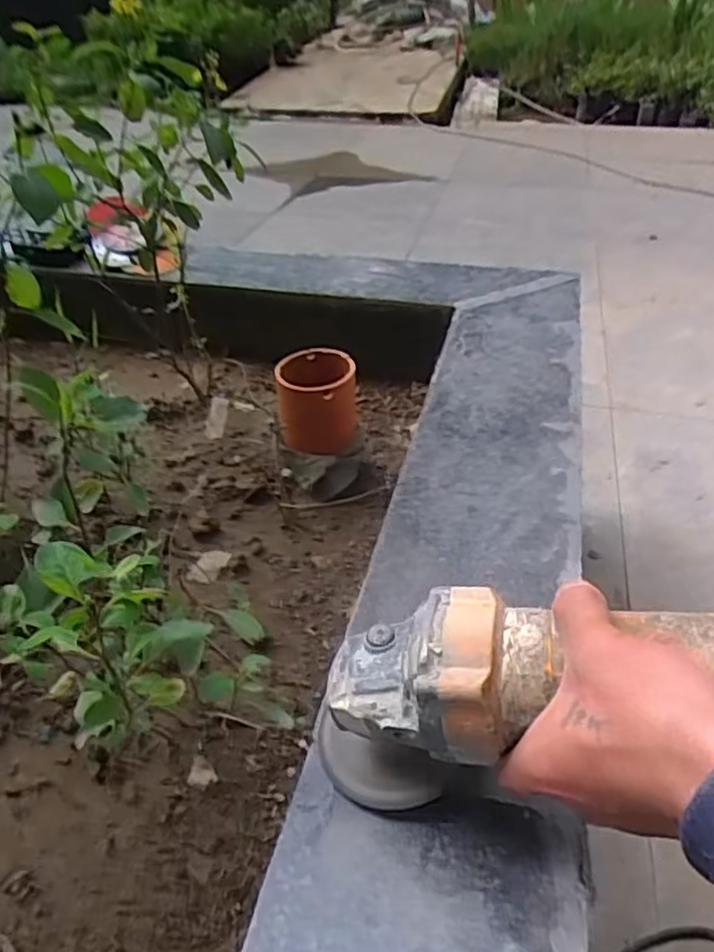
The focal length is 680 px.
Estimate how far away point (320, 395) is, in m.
0.690
